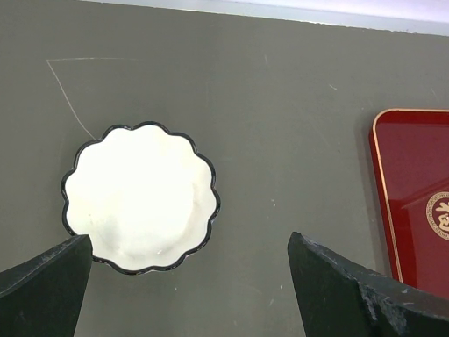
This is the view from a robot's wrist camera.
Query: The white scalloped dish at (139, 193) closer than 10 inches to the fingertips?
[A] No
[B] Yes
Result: B
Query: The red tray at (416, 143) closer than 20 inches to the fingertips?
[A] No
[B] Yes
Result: B
